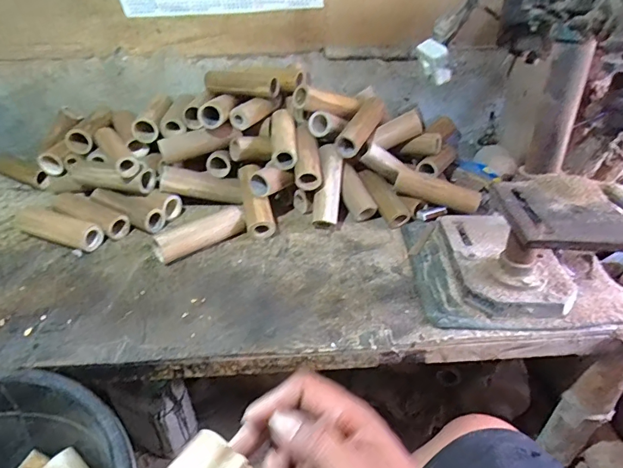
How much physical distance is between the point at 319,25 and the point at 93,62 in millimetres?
577

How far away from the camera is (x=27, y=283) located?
0.78m

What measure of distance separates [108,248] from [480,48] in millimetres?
964

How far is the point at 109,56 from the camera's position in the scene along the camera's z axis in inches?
43.36

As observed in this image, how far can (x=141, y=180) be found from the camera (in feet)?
3.03

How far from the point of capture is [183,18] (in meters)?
1.02

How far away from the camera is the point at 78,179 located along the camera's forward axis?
38.34 inches

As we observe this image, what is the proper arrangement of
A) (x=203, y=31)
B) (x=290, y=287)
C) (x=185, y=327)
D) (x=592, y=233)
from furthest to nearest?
(x=203, y=31) > (x=290, y=287) > (x=185, y=327) > (x=592, y=233)

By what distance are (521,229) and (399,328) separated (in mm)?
267

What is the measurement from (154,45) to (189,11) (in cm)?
15.5

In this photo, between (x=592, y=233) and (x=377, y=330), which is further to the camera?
(x=377, y=330)

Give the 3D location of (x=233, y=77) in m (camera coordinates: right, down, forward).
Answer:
(-0.178, -0.358, 0.988)

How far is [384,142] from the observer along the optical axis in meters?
1.04

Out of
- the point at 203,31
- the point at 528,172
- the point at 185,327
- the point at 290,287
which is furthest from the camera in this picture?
the point at 203,31

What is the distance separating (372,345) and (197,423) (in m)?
0.62

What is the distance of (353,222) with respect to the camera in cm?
95.9

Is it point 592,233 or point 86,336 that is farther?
point 86,336

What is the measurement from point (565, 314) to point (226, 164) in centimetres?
71.5

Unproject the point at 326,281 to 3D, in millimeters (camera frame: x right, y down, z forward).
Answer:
(27, 86, 787)

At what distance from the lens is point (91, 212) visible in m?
0.90

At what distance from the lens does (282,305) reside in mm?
736

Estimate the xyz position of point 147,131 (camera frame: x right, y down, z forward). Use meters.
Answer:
(-0.362, -0.225, 0.953)

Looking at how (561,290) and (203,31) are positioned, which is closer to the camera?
(561,290)
